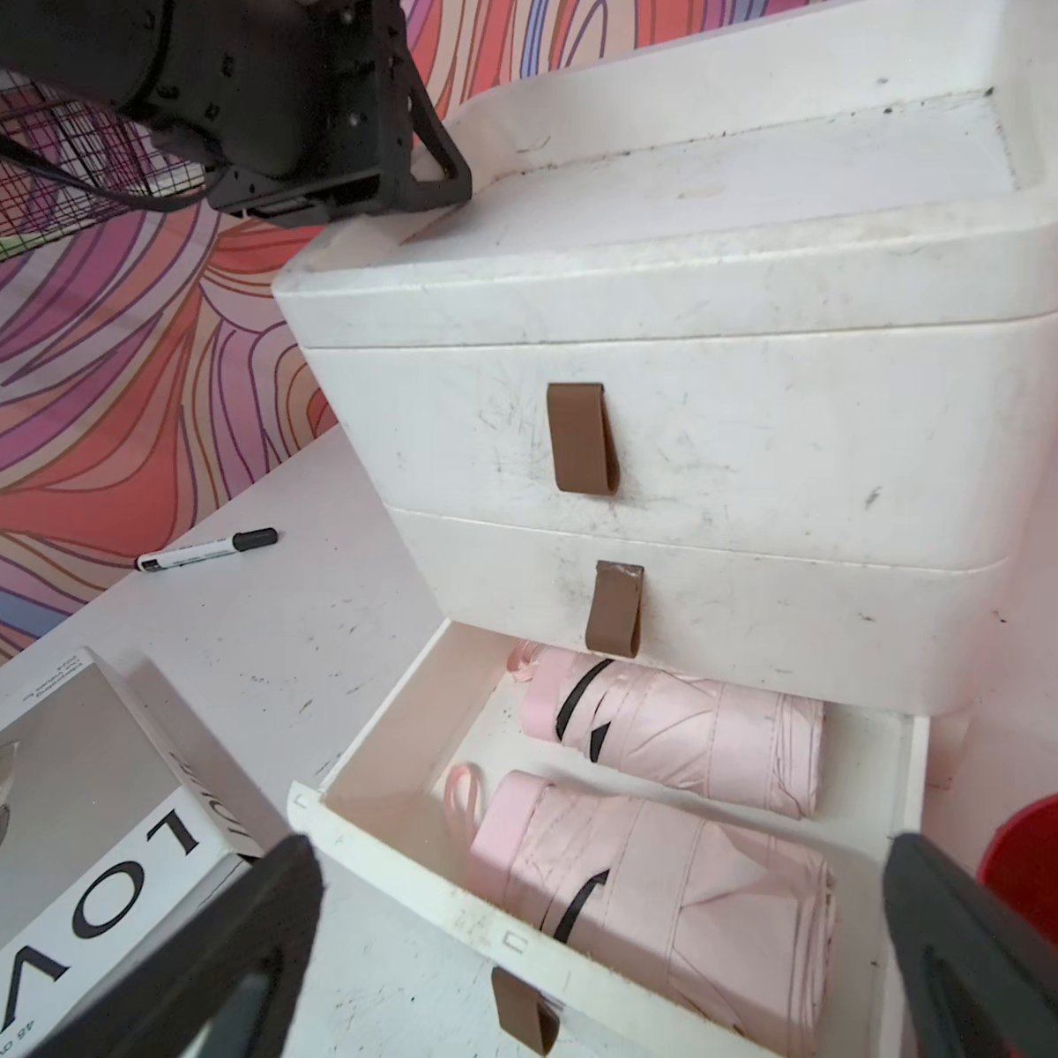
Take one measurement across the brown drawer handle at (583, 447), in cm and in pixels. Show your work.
True size ≈ 3.7 cm
Edges: (576, 383), (589, 493)
Size in the image = sqrt((589 - 576)^2 + (493 - 383)^2) = 111 px
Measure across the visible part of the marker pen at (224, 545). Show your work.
True size ≈ 14.6 cm
Edges: (135, 566), (278, 533)
Size in the image = sqrt((278 - 135)^2 + (566 - 533)^2) = 147 px
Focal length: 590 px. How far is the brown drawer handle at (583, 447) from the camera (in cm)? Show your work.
Depth = focal length * true size / size in the image = 590 * 3.7 / 111 = 19.7 cm
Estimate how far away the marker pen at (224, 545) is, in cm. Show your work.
Depth = focal length * true size / size in the image = 590 * 14.6 / 147 = 58.6 cm
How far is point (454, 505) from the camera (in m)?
0.268
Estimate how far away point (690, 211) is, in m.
0.226
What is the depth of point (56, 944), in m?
0.282
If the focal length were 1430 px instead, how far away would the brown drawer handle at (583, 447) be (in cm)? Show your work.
Depth = focal length * true size / size in the image = 1430 * 3.7 / 111 = 47.7 cm
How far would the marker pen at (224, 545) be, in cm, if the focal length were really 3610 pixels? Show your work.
Depth = focal length * true size / size in the image = 3610 * 14.6 / 147 = 358.5 cm
